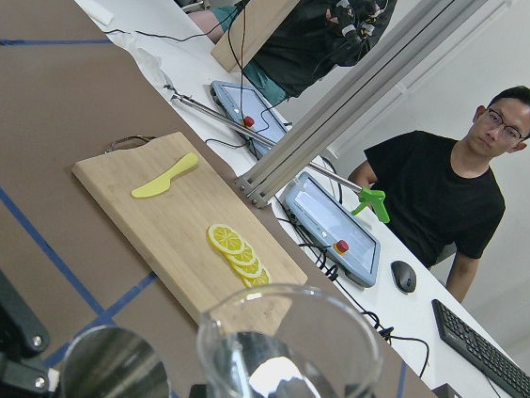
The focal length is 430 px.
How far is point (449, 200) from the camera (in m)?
1.60
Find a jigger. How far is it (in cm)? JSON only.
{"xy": [116, 364], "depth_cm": 19.7}
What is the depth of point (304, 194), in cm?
112.6
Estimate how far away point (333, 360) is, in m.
0.30
